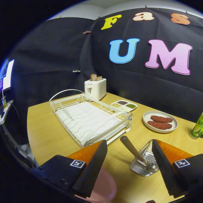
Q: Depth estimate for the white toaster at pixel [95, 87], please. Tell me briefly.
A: Estimated at 61.4 cm.
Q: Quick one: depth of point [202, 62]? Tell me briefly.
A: Close to 27.3 cm.
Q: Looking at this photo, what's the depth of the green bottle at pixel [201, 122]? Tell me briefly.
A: Somewhere near 19.8 cm.
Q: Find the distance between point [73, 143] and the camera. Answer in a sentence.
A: That's 31.4 cm.
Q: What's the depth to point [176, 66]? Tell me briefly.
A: Maybe 42.9 cm.
